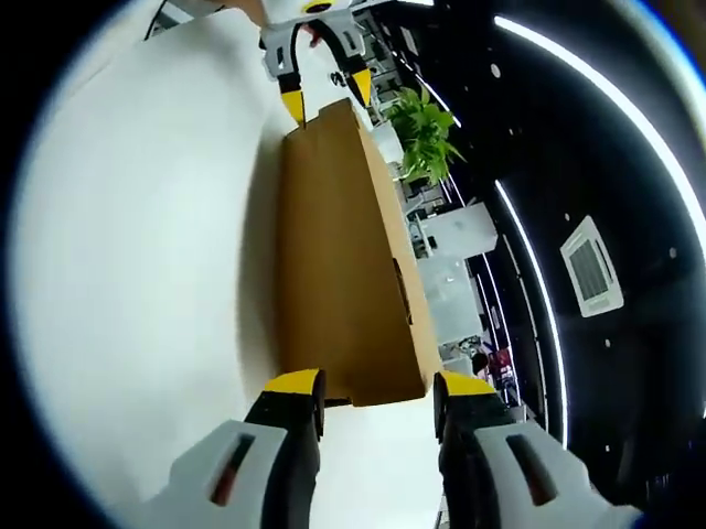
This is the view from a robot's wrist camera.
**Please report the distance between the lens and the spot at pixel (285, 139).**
24.4 centimeters

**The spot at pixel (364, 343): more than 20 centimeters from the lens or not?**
Nope

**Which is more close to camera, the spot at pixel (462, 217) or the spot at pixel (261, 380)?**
The spot at pixel (261, 380)

